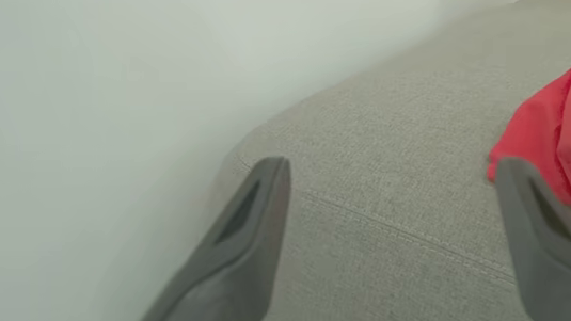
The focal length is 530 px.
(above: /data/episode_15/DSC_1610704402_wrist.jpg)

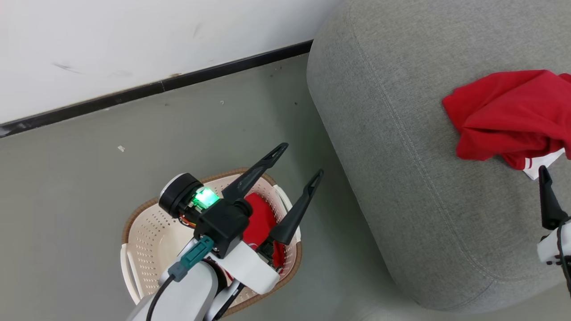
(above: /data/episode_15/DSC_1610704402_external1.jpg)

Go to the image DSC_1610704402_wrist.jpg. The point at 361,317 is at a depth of 38.0 cm.
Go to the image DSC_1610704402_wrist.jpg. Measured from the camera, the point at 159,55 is 51.9 cm away.
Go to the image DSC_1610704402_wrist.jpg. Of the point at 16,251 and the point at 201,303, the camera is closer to the point at 201,303.
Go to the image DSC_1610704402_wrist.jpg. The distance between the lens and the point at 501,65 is 54.4 cm.
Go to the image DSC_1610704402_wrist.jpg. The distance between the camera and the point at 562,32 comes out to 66.7 cm.
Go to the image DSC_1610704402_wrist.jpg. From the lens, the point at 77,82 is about 47.0 cm away.
